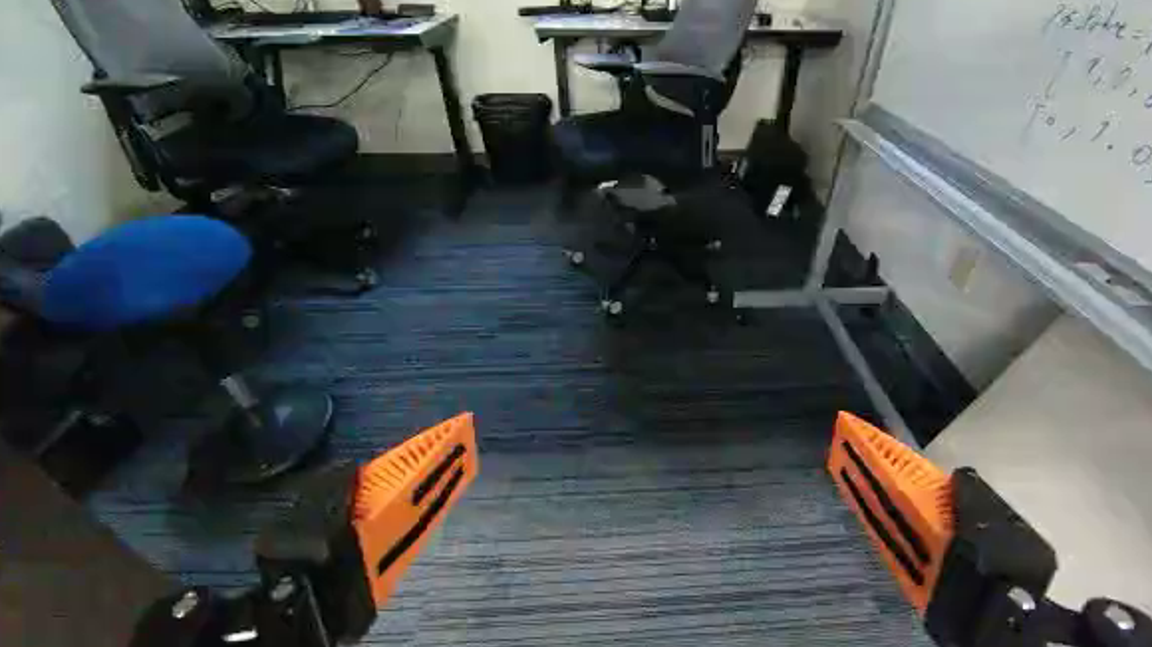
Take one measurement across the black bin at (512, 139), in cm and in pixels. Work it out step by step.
Actual size ≈ 42.8 cm
Edges: (512, 94), (512, 183)
Size in the image = 183 − 94 = 89 px
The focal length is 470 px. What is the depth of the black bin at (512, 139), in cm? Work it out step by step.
Depth = focal length × actual size / size in the image = 470 × 42.8 / 89 = 226.0 cm
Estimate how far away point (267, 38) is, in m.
1.650
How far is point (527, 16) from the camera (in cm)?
212.2
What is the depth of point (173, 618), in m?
0.095
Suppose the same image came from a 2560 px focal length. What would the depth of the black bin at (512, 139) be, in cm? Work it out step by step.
Depth = focal length × actual size / size in the image = 2560 × 42.8 / 89 = 1231.1 cm
